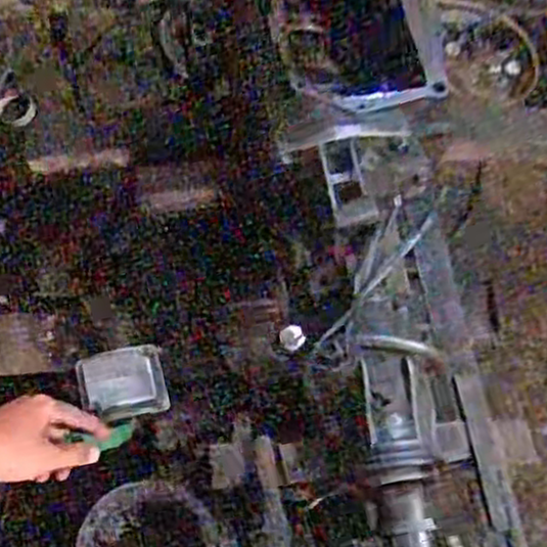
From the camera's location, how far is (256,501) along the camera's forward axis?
0.67 meters

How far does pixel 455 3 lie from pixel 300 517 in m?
1.38

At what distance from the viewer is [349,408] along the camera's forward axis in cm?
67.0

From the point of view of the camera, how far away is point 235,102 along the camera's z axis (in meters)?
0.85

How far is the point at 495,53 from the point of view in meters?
1.79

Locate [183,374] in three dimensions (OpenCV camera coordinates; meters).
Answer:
(-0.090, 0.102, 0.749)

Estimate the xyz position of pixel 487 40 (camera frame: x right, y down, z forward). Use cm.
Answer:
(42.2, -46.9, 178.9)

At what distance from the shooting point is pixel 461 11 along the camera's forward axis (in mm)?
1772

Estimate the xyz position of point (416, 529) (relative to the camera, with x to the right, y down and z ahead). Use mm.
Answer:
(113, 210, 635)

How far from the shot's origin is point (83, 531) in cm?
66.4

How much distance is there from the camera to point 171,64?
0.88 meters

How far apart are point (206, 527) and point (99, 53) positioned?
1.830 feet

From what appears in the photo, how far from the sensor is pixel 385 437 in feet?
2.14

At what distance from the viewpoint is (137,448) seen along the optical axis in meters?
0.72

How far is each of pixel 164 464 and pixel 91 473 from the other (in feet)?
0.23

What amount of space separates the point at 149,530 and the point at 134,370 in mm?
162
